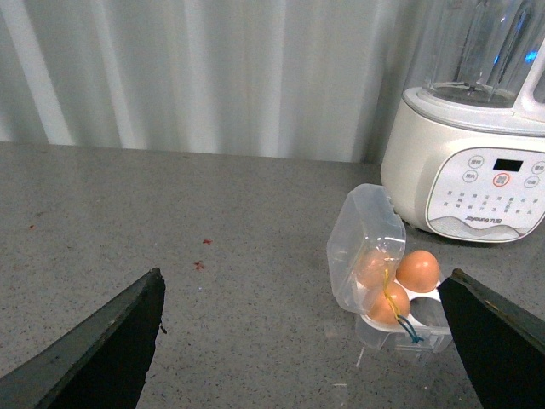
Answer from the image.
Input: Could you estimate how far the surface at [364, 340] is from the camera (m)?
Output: ~0.334 m
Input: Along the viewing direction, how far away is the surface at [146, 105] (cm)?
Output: ~67.8 cm
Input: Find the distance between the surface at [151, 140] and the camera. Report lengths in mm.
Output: ~719 mm
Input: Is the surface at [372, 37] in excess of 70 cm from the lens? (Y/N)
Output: N
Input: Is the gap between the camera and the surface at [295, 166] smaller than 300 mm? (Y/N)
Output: N
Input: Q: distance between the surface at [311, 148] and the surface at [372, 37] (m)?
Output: ~0.231 m
